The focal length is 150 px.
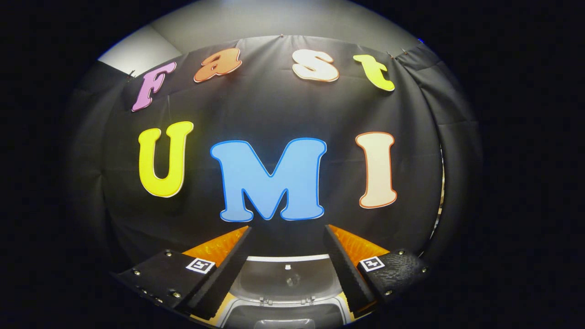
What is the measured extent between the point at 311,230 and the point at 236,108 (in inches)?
19.30

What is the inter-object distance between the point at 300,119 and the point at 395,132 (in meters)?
0.360

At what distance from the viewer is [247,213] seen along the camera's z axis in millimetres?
403

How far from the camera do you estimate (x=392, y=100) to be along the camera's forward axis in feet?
1.379

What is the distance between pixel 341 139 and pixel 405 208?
0.409 meters

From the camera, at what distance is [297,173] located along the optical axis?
413mm

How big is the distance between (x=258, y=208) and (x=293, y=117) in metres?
0.322

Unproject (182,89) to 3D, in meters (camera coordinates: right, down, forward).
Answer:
(-0.426, -0.366, 0.390)

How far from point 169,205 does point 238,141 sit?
0.365 metres

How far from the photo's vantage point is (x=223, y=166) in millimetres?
398

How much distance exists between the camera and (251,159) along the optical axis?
404 mm

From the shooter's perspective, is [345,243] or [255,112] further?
[255,112]

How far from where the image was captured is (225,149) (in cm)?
39.8

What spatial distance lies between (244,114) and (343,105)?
1.046 ft

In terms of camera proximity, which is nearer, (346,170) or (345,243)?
(345,243)

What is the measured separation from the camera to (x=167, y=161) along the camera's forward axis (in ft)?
1.249

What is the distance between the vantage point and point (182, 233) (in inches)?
15.05

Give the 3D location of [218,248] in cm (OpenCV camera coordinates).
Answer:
(-5.6, 7.2, 9.2)

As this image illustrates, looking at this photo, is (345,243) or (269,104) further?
(269,104)

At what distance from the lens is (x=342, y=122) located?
16.52 inches

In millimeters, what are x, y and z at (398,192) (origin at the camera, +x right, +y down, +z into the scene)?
(411, 96, 425)
